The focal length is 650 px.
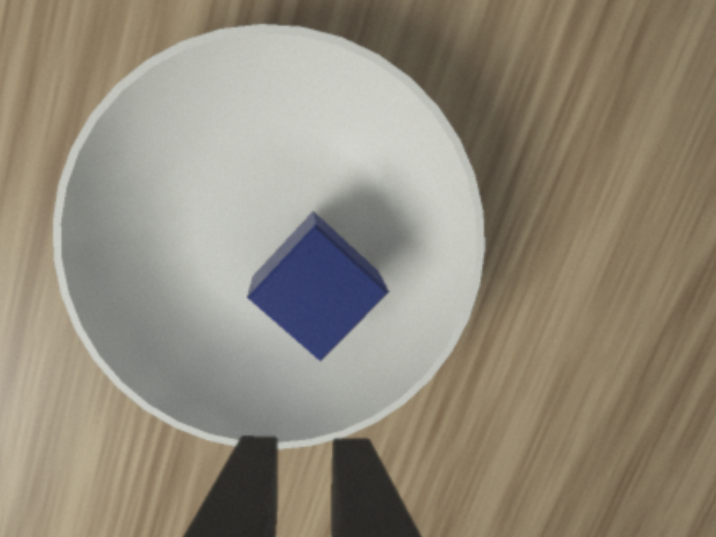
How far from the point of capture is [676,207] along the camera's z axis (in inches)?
11.93

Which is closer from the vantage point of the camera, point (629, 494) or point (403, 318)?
point (403, 318)

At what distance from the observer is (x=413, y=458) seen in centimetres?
31.9

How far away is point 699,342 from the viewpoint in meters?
0.32

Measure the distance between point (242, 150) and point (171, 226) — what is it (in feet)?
0.15

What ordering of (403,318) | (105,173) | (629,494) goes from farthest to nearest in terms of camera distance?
(629,494), (403,318), (105,173)

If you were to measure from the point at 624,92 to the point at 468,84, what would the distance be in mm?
67

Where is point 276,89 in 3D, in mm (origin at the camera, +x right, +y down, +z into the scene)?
(-33, -72, 261)

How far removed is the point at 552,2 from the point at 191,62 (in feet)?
0.49

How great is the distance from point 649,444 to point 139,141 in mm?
276

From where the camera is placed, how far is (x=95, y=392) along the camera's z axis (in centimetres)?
29.6

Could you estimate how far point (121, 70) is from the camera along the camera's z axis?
266 millimetres

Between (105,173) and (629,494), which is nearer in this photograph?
(105,173)

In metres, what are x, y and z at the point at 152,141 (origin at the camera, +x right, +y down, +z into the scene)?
(-0.084, -0.052, 0.260)

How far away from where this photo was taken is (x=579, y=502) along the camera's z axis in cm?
33.2

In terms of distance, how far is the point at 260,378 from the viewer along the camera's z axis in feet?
0.94

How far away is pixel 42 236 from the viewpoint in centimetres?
27.8

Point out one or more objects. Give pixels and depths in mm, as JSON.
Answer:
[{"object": "bowl", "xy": [231, 197], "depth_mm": 279}, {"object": "block", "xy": [316, 287], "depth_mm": 249}]
